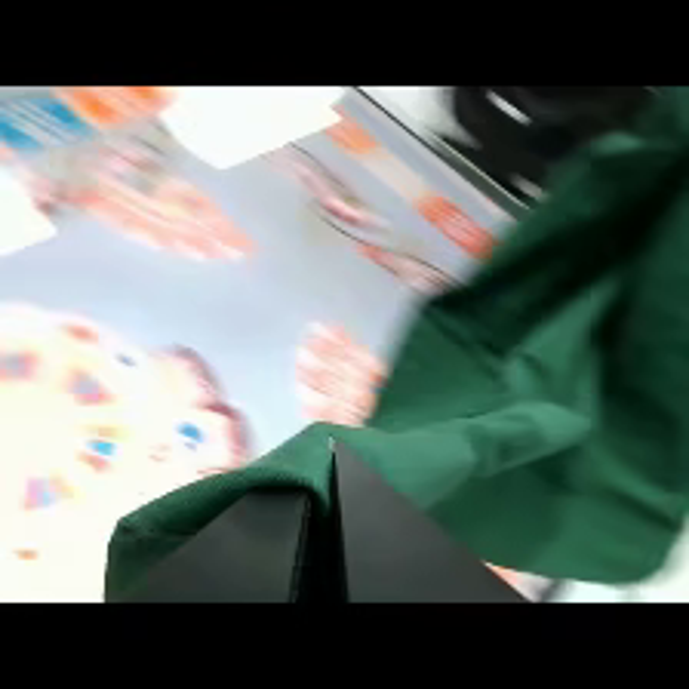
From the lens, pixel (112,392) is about 78.4cm away.
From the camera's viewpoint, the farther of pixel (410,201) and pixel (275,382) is pixel (410,201).
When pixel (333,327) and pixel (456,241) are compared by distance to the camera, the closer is pixel (333,327).
